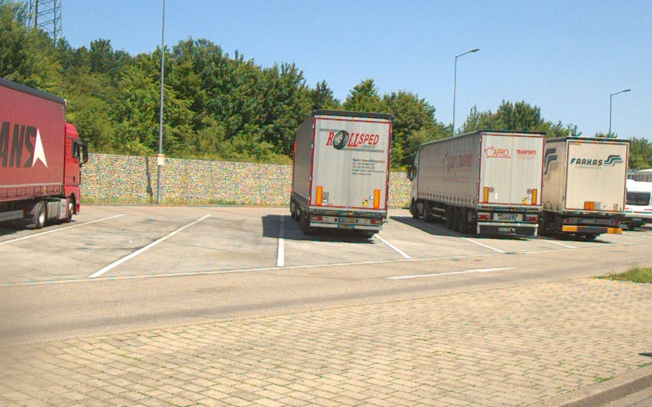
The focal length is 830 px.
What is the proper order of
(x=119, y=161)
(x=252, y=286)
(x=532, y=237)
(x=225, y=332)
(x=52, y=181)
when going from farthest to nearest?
(x=119, y=161)
(x=532, y=237)
(x=52, y=181)
(x=252, y=286)
(x=225, y=332)

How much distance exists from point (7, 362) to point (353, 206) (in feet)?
66.9

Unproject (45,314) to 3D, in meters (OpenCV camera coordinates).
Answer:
(-3.48, 1.32, 10.24)

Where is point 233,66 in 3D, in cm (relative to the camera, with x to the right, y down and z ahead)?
(-644, -905, 5764)

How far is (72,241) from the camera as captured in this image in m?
22.4

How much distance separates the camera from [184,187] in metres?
49.8

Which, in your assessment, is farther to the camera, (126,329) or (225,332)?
(126,329)

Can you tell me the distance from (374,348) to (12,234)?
18054 millimetres

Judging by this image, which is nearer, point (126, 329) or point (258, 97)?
point (126, 329)

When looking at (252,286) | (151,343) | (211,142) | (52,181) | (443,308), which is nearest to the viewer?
(151,343)

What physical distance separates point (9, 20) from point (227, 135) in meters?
17.0

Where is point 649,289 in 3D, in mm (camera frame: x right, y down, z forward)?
(5278, 1332, 13798)

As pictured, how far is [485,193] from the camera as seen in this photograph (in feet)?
106

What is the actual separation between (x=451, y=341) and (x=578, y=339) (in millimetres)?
1424

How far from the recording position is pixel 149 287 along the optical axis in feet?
45.3

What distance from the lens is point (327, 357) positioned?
24.1 feet

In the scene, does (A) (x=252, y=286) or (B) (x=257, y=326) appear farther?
(A) (x=252, y=286)

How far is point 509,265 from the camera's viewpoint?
20.2 meters

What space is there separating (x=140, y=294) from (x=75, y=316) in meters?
2.70

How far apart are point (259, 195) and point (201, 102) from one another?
724 centimetres

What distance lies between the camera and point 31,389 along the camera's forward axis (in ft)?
19.2

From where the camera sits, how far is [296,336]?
27.4ft

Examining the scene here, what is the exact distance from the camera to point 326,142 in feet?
87.3
